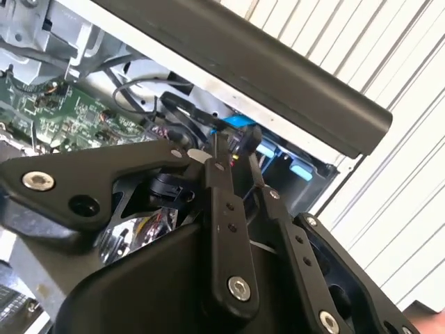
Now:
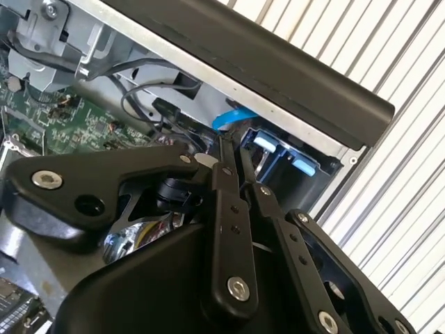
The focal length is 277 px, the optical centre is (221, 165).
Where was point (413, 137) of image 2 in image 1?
[406, 128]
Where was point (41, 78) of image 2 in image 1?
[25, 71]
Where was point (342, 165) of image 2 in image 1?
[338, 172]
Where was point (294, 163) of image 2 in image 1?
[292, 168]
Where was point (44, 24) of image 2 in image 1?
[24, 11]
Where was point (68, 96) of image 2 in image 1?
[55, 84]
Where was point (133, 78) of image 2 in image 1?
[125, 72]
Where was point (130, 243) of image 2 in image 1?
[127, 230]
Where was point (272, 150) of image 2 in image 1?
[271, 155]
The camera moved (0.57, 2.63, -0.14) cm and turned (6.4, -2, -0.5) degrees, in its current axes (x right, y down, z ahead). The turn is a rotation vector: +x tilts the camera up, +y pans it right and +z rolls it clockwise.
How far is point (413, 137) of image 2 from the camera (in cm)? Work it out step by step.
Same point in image 1: (406, 128)
Lens distortion: small
Without the rotation = (406, 128) rotated by (-6.4, 2, 0.5) degrees = (419, 160)
Shift in y = 160 - 137 = 23 px
Pixels from centre = 160 - 165 = -5 px
Depth = (focal length * move down - pixels from centre * move ahead) / shift = (277 * 2.63 - (-5) * (-0.14)) / 23 = (728.51 - 0.7) / 23 = 727.81 / 23 = 31.6 cm
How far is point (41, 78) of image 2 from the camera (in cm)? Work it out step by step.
Same point in image 1: (25, 71)
Lens distortion: small
Without the rotation = (25, 71) rotated by (-6.4, 2, 0.5) degrees = (45, 105)
Shift in y = 105 - 78 = 27 px
Pixels from centre = 105 - 165 = -60 px
Depth = (focal length * move down - pixels from centre * move ahead) / shift = (277 * 2.63 - (-60) * (-0.14)) / 27 = (728.51 - 8.4) / 27 = 720.11 / 27 = 26.7 cm
